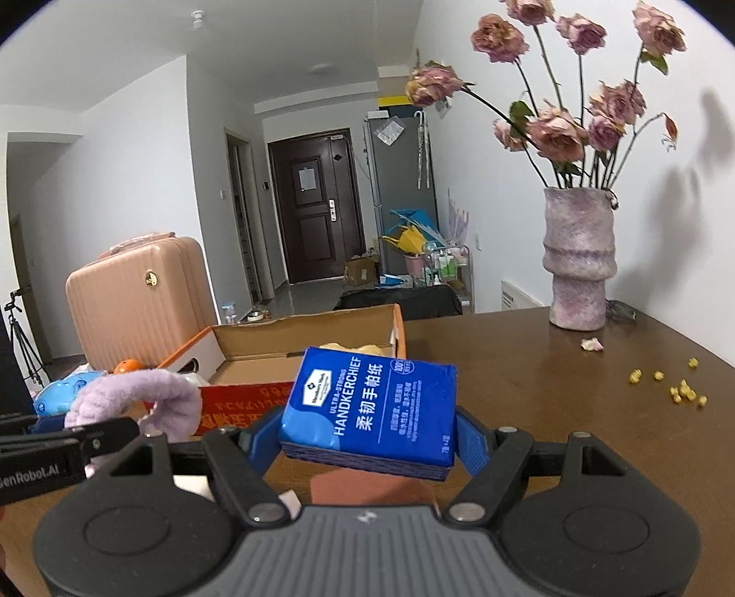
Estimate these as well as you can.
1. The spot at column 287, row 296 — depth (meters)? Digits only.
4.261
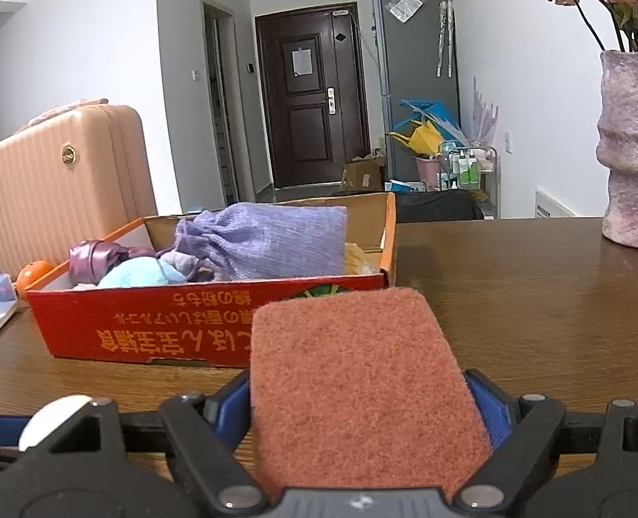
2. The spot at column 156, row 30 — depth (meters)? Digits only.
2.338
